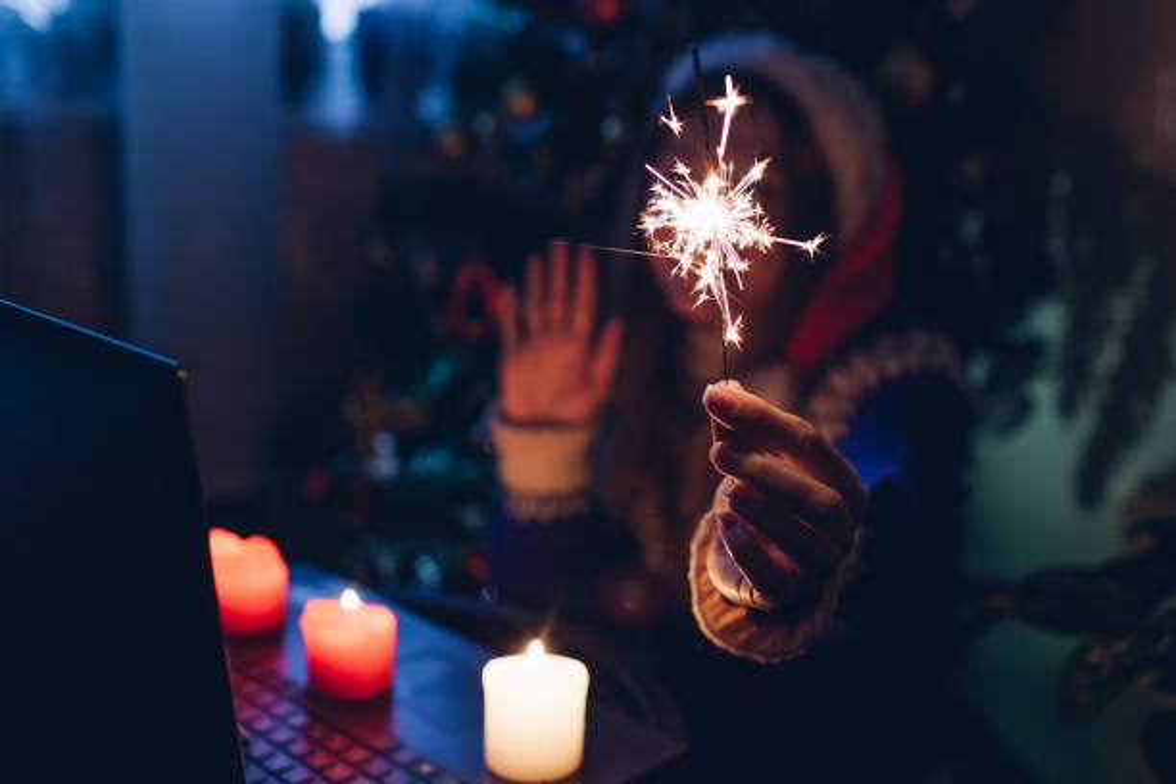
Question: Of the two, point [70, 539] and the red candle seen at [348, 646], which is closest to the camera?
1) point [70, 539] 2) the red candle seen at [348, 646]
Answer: 1

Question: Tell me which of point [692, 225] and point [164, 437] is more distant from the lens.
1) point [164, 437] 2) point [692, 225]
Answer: 2

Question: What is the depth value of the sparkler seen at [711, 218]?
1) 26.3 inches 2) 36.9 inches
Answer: 1

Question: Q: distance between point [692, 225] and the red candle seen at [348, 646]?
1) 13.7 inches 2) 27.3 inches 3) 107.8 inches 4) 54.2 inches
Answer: 1

